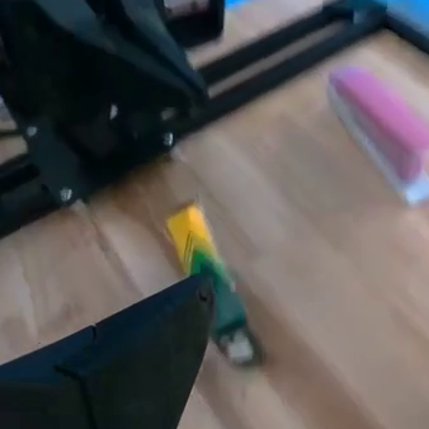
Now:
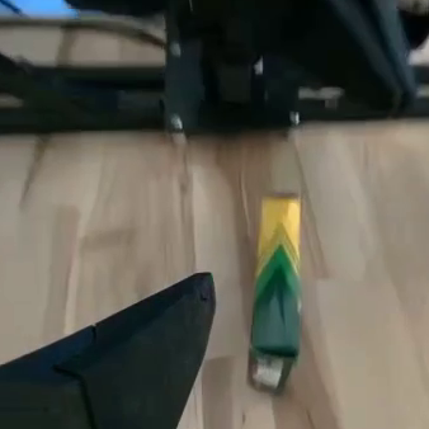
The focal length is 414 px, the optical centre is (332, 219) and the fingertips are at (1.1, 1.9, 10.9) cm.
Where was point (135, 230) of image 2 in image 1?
[79, 301]
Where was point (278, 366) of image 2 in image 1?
[241, 338]
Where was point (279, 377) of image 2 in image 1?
[250, 347]
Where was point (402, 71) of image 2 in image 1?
[189, 75]
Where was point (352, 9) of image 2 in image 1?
[122, 44]
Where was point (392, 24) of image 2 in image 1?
[162, 40]
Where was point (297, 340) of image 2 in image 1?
[243, 310]
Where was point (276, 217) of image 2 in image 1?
[183, 228]
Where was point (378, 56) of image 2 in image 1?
[164, 72]
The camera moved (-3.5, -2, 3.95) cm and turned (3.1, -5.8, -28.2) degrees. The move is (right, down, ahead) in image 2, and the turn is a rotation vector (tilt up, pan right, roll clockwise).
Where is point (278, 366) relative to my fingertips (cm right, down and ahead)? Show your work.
Same point in image 1: (241, 338)
Lens distortion: small
With the camera's turn undone = (241, 338) rotated by (-3.1, 5.8, 28.2) degrees = (232, 312)
Shift in y = 312 − 366 = -54 px
Pixels from centre = 312 − 219 = 93 px
Depth = (focal length × move down − pixels from centre × move ahead) ÷ shift = (414 × (-2) − 93 × 3.95) ÷ (-54) = (-828 − 367.35) ÷ (-54) = -1195.35 ÷ (-54) = 22.1 cm
Right of the camera = (x − centre x) × depth ÷ focal length = (278 − 332) × 22.1 ÷ 414 = -2.9 cm
Down from the camera = (y − centre y) × depth ÷ focal length = (366 − 219) × 22.1 ÷ 414 = 7.8 cm
Offset = (right, down, depth) − fingertips = (-2.9, 7.8, 22.1) − (1.1, 1.9, 10.9) = (-4.0, 5.9, 11.2) cm
Would closing now pinch that exact spot? no
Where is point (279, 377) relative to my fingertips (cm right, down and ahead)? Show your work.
Same point in image 1: (250, 347)
Lens distortion: small
With the camera's turn undone = (250, 347) rotated by (-3.1, 5.8, 28.2) degrees = (235, 324)
Shift in y = 324 − 377 = -53 px
Pixels from centre = 324 − 219 = 105 px
Depth = (focal length × move down − pixels from centre × move ahead) ÷ shift = (414 × (-2) − 105 × 3.95) ÷ (-53) = (-828 − 414.75) ÷ (-53) = -1242.75 ÷ (-53) = 23.4 cm
Right of the camera = (x − centre x) × depth ÷ focal length = (279 − 332) × 23.4 ÷ 414 = -3.0 cm
Down from the camera = (y − centre y) × depth ÷ focal length = (377 − 219) × 23.4 ÷ 414 = 8.9 cm
Offset = (right, down, depth) − fingertips = (-3.0, 8.9, 23.4) − (1.1, 1.9, 10.9) = (-4.1, 7.0, 12.5) cm
Would closing now pinch that exact spot? no
